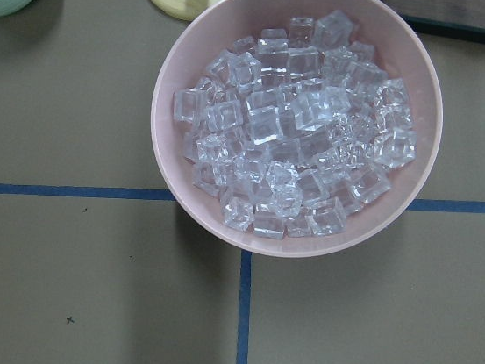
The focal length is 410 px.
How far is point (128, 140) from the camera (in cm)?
40.3
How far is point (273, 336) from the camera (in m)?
0.370
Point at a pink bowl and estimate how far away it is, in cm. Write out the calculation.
Location: (239, 17)
Endpoints: (151, 126), (441, 126)
Span in the image = 441 - 151 = 290 px
Physical span ≈ 20.5 cm
Depth = focal length · physical span / span in the image = 410 · 20.5 / 290 = 29.0 cm
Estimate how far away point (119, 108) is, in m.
0.407
